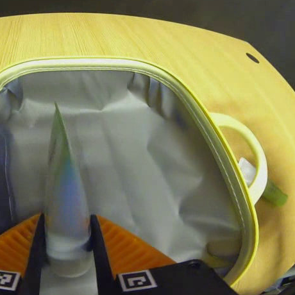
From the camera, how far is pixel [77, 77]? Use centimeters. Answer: Around 21.0 cm.
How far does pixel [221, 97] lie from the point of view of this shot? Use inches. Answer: Around 15.3 in.
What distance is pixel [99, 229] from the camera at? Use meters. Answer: Around 0.121 m.
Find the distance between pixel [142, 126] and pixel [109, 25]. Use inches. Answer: Around 13.2 in.
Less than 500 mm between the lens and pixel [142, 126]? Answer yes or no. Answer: Yes.
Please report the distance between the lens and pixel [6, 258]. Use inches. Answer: Around 2.8 in.
